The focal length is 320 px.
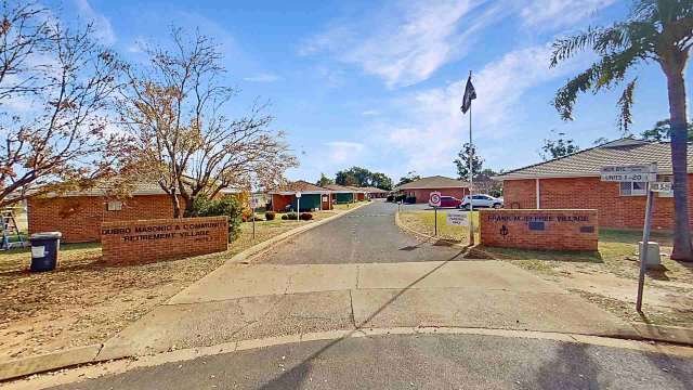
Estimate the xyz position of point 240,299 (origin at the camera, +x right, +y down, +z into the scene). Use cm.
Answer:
(-197, 195, 602)

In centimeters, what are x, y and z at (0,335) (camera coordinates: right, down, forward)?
(-515, 209, 480)

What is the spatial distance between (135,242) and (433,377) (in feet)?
32.6

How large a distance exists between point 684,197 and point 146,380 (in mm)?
12321

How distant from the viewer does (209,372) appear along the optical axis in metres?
3.64

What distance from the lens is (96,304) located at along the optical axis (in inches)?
236

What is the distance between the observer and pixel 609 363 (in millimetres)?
3639

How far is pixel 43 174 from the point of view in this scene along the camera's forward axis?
701 centimetres

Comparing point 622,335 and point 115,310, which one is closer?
point 622,335

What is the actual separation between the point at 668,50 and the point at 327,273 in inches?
410

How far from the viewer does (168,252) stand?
408 inches

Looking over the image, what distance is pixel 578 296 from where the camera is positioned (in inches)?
227

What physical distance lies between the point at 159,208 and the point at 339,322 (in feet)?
49.3

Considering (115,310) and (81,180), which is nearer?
(115,310)

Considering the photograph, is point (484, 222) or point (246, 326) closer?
point (246, 326)

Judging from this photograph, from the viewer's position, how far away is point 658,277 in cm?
693

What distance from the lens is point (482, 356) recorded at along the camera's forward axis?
150 inches

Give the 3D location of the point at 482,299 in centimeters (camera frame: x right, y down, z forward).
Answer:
(240, 185, 570)

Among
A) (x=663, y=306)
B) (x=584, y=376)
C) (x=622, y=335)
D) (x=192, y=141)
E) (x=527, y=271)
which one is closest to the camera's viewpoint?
(x=584, y=376)

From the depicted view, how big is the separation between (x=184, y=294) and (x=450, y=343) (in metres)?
5.08

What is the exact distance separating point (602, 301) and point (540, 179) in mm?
12244

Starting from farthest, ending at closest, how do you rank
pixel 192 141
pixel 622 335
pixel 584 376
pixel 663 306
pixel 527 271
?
pixel 192 141, pixel 527 271, pixel 663 306, pixel 622 335, pixel 584 376

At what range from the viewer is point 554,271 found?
752 centimetres
